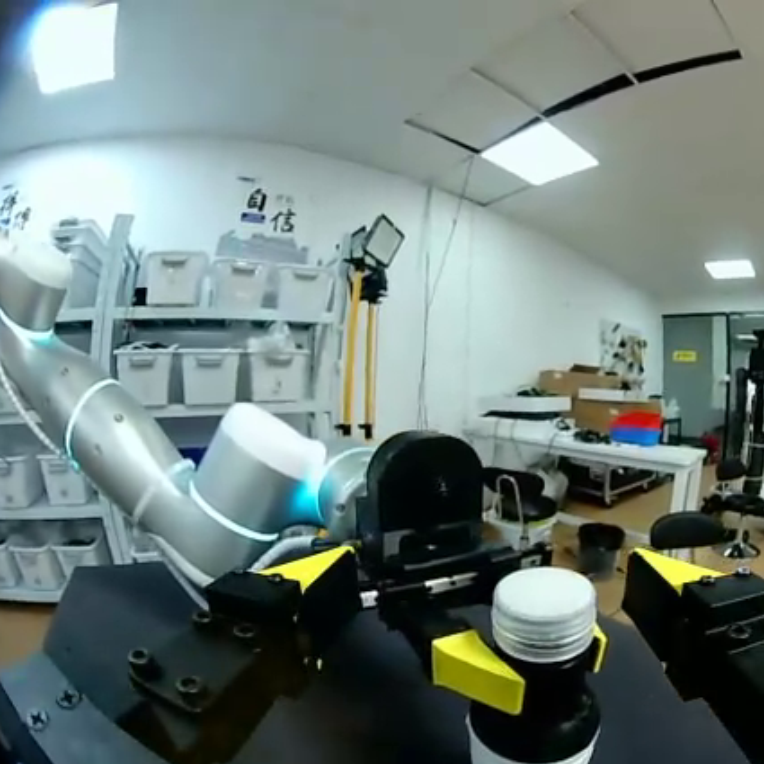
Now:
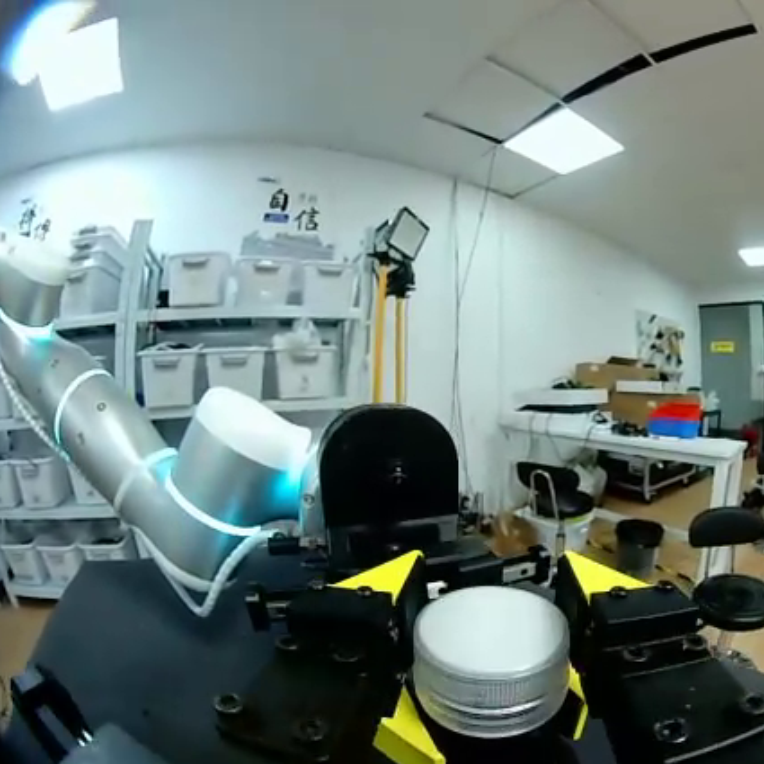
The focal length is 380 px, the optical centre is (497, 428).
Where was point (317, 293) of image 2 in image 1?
[291, 297]
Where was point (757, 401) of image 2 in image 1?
[718, 410]
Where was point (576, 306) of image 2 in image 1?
[541, 314]
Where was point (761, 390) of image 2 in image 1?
[722, 399]
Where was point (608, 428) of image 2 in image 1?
[571, 435]
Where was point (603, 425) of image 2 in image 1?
[566, 432]
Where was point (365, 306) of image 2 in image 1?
[339, 311]
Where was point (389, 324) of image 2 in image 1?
[361, 329]
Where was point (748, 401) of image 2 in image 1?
[709, 410]
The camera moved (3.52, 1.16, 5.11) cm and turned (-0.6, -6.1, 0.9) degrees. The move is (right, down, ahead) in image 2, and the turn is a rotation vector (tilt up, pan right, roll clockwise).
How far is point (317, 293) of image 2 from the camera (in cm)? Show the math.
Match in image 1: (291, 297)
Lens distortion: too large to triangulate
Estimated depth: about 153.1 cm
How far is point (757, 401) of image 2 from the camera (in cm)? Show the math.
Match in image 1: (718, 410)
Lens distortion: too large to triangulate
Estimated depth: about 423.6 cm
